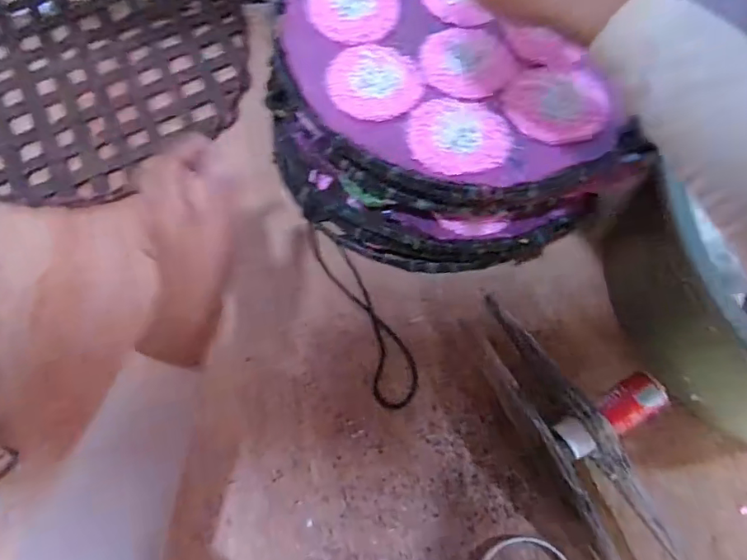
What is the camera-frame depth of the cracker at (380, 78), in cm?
43.0
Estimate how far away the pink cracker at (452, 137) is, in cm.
40.9
